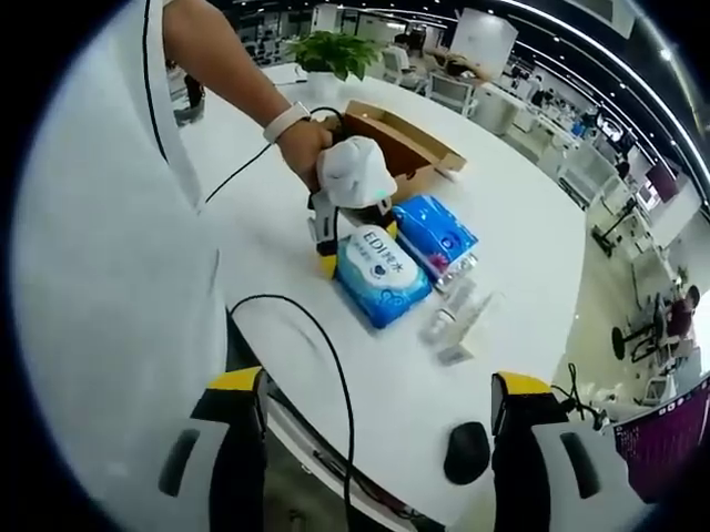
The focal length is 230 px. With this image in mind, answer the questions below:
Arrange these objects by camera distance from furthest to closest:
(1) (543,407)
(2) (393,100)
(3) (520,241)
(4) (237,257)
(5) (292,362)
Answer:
1. (2) (393,100)
2. (3) (520,241)
3. (4) (237,257)
4. (5) (292,362)
5. (1) (543,407)

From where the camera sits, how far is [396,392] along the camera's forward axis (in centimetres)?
28.3

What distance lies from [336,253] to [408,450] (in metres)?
0.291

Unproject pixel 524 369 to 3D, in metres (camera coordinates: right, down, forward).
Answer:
(0.267, 0.174, 0.317)

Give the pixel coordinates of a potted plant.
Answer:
(334, 50)

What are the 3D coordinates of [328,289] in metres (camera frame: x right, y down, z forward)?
(-0.063, 0.030, 0.347)

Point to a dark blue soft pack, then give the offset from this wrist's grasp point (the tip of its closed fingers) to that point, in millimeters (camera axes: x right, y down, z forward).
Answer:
[438,236], offset (93, -107, 220)

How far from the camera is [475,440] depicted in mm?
233

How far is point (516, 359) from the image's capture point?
325mm

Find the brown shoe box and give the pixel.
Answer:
(402, 139)

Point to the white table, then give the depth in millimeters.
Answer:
(521, 254), 456 millimeters

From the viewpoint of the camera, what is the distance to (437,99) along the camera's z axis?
193.6cm

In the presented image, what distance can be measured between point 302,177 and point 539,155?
14.685 ft

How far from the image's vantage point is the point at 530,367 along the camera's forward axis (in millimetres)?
320

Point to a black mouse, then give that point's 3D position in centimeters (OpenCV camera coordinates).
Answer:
[465, 452], at (12.6, 24.4, 22.2)

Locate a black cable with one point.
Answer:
[338,366]

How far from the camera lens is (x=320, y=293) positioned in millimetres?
343

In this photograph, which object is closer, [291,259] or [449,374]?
[449,374]

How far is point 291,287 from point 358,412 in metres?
0.205

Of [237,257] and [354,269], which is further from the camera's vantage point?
[237,257]

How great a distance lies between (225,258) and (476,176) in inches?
25.71

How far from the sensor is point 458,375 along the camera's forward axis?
30.5cm

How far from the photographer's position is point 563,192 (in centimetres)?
73.0
